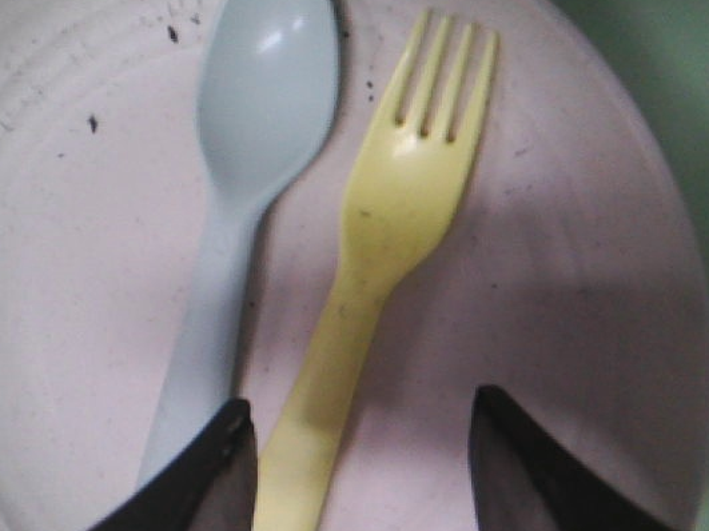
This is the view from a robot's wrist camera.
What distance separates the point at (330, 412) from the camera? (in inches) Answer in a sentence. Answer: The estimated depth of the point at (330, 412) from the camera is 6 in.
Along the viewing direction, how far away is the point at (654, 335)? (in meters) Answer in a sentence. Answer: The point at (654, 335) appears at a camera distance of 0.12 m.
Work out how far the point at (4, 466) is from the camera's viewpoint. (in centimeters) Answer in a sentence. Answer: From where the picture was taken, the point at (4, 466) is about 17 cm away.
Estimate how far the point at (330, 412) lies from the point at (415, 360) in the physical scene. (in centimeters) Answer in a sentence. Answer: The straight-line distance between the point at (415, 360) and the point at (330, 412) is 2 cm.
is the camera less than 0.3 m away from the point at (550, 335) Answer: yes
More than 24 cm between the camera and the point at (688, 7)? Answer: no
